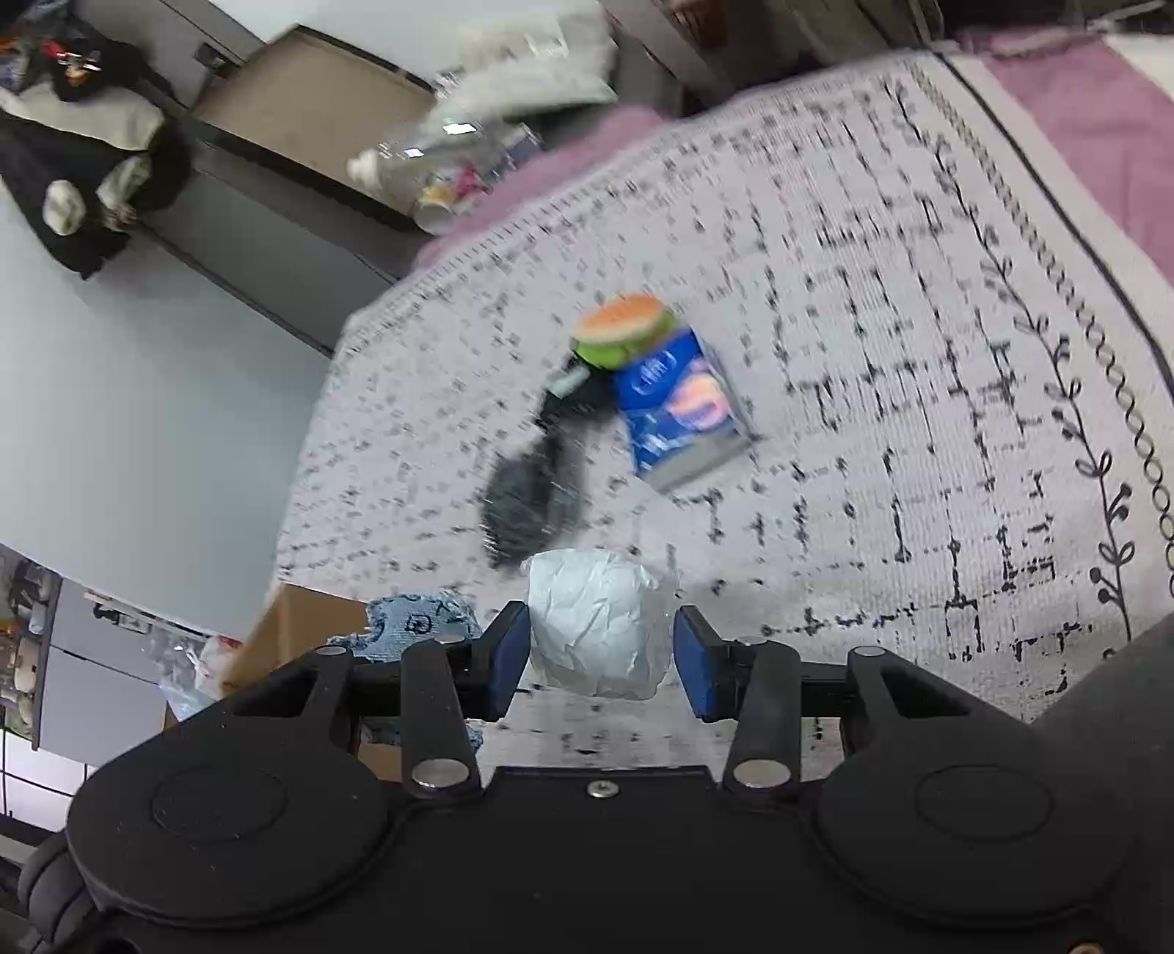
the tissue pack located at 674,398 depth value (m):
0.247
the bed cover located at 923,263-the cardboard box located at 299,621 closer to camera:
bed cover
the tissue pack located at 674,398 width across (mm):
50
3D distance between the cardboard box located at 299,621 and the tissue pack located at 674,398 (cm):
23.9
